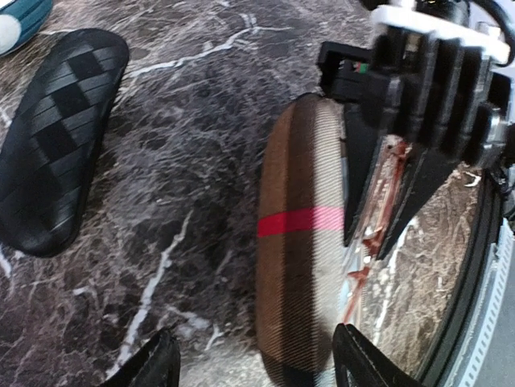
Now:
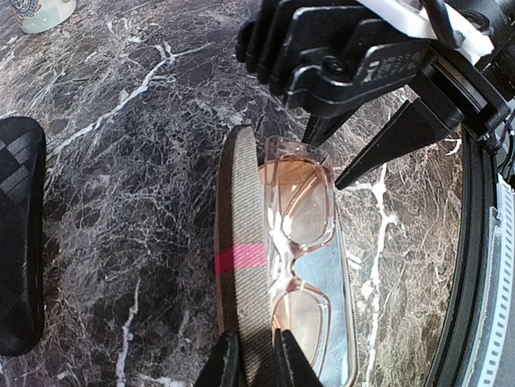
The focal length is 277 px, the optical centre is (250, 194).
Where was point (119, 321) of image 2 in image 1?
[161, 245]
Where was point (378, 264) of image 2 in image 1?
[396, 257]
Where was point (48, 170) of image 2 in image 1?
[121, 89]
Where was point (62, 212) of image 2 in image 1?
[127, 130]
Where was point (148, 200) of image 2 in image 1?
[216, 141]
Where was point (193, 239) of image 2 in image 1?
[251, 186]
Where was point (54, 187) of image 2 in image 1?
[123, 105]
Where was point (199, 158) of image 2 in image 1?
[268, 119]
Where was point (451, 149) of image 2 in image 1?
[469, 182]
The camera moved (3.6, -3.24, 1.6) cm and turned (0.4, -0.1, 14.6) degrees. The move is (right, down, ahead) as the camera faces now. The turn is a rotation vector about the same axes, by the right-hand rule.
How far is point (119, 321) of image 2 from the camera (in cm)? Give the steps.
Same point in image 1: (161, 245)
Lens distortion: too large to triangulate
Estimated depth ~ 14.4 cm
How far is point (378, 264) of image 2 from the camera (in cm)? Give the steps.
Same point in image 1: (396, 257)
Lens distortion: too large to triangulate
Estimated depth ~ 19.4 cm
